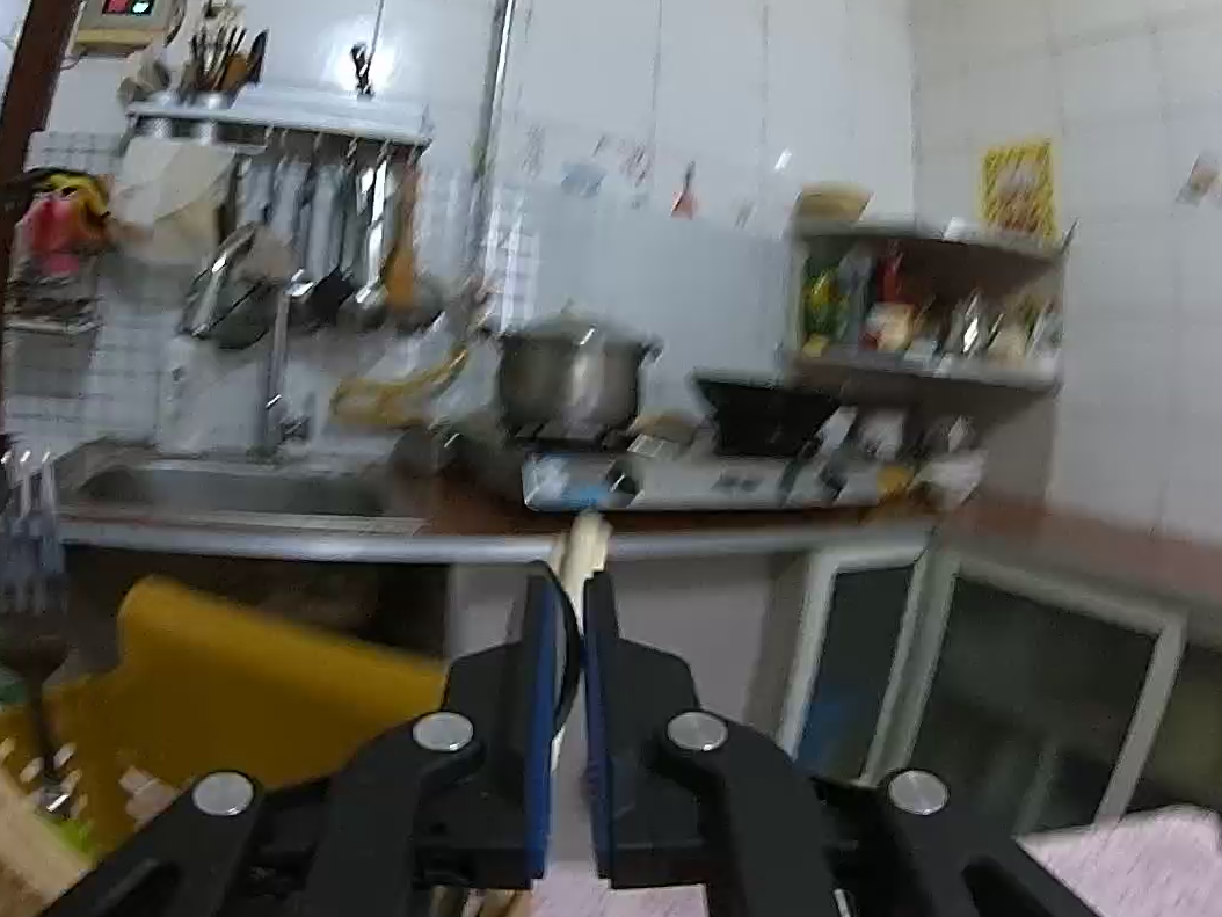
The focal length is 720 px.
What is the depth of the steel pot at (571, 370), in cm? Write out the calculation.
Real size ≈ 23.0 cm
Opposite edges: (499, 366), (642, 381)
Size in the image = sqrt((642 - 499)^2 + (381 - 366)^2) = 144 px
Distance from the camera = focal length * real size / size in the image = 720 * 23.0 / 144 = 115.0 cm
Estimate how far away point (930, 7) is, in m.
1.82
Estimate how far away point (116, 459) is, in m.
1.01
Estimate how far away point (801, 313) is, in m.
1.75
